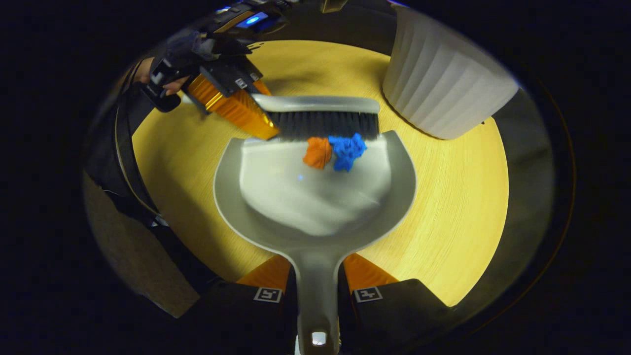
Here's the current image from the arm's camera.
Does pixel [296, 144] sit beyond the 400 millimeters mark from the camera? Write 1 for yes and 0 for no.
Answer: 0
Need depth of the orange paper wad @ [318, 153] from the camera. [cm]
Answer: ~18.1 centimeters
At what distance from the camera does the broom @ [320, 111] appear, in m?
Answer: ~0.167 meters
